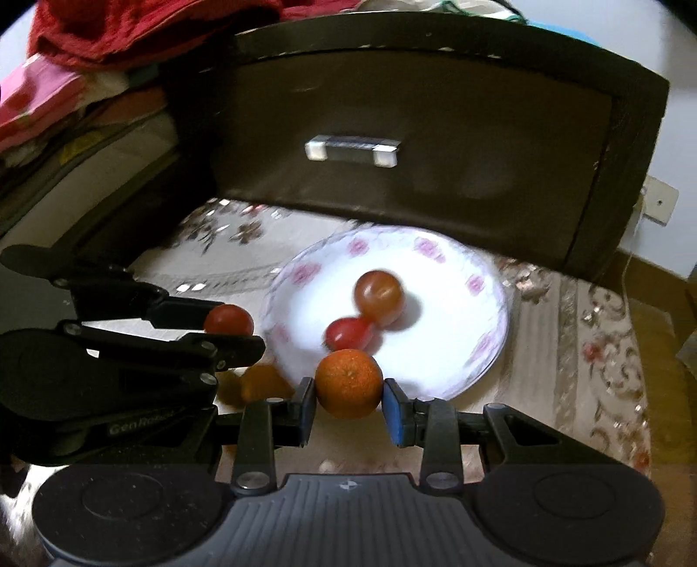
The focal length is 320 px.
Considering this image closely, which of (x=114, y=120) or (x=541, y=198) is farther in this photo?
(x=114, y=120)

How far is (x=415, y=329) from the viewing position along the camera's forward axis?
24.9 cm

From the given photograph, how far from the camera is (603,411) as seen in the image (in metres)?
0.181

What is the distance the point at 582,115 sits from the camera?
173 millimetres

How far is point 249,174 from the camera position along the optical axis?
14.74 inches

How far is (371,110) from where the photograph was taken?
256 millimetres

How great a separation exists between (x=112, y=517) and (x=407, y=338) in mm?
225

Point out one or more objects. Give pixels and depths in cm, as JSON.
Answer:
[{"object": "blurred orange fruit", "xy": [262, 380], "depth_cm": 20.5}]

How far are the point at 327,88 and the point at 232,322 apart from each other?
233mm

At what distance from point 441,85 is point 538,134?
90mm

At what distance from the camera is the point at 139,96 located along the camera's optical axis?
0.944ft

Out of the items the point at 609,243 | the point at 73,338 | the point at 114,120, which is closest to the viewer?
the point at 73,338

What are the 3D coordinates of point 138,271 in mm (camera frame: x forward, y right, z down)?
(341, -266, -45)

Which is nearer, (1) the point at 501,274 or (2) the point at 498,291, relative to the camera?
(2) the point at 498,291

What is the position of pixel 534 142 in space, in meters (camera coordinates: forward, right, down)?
(0.212, 0.152, -0.136)

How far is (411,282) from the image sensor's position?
0.280m

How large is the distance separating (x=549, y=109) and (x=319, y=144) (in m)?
0.212

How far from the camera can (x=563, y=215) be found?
0.242 metres
